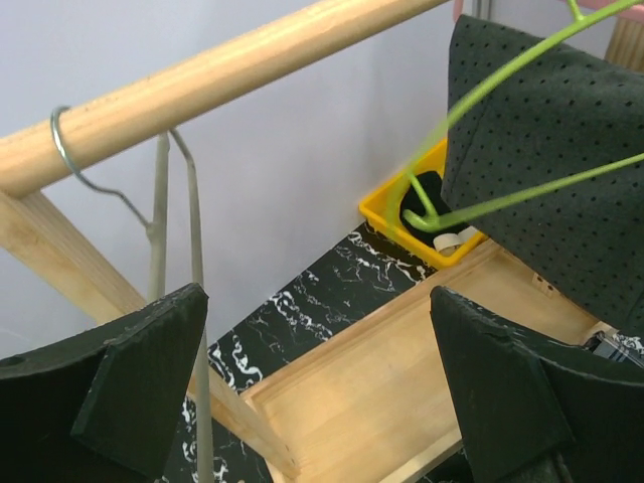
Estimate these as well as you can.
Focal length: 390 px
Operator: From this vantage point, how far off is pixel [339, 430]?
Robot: about 60.8 cm
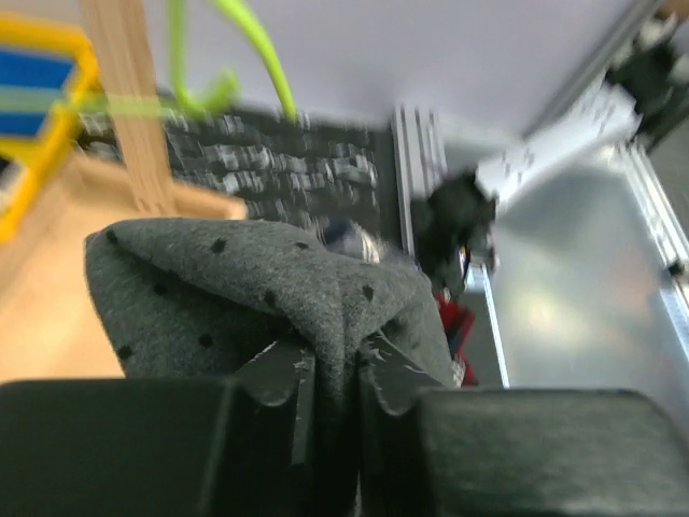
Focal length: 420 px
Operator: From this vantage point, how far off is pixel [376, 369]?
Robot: about 8.8 cm
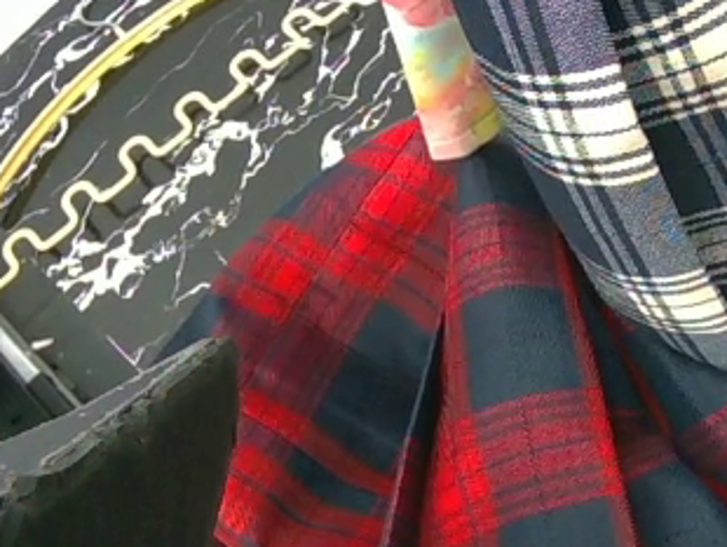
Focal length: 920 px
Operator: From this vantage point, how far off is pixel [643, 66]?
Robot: about 21.7 cm
